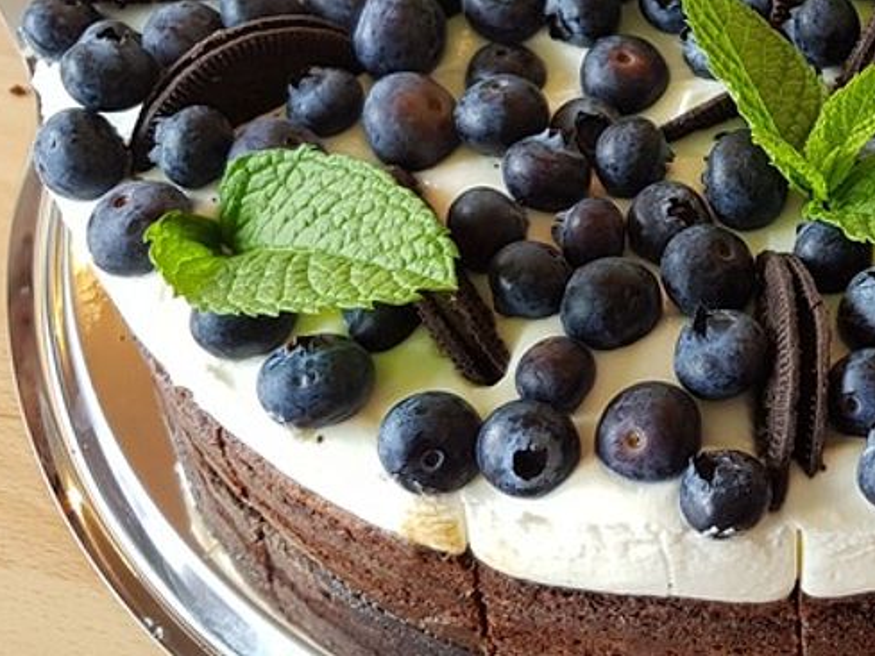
For the blueberry at (315, 381), the width is two centimetres.
